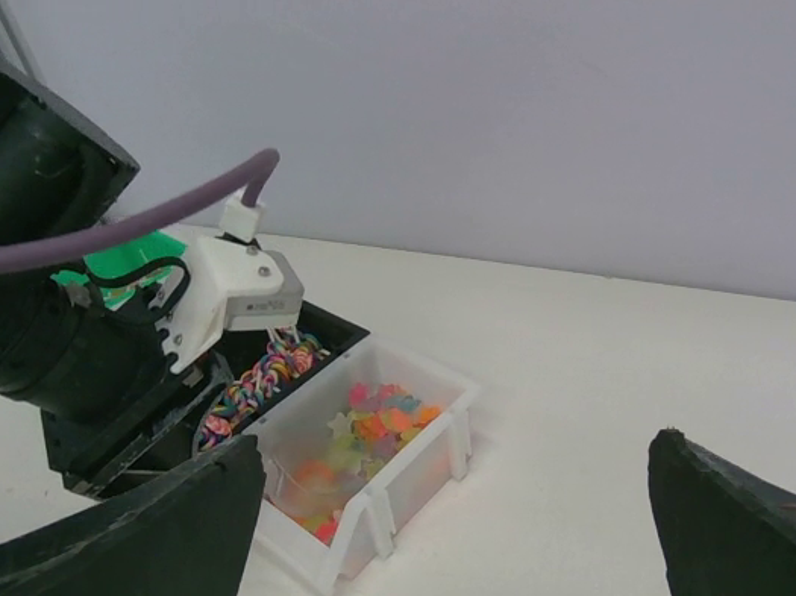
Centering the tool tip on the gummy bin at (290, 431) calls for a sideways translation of 5 inches to the left.
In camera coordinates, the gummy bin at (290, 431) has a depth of 20 inches.
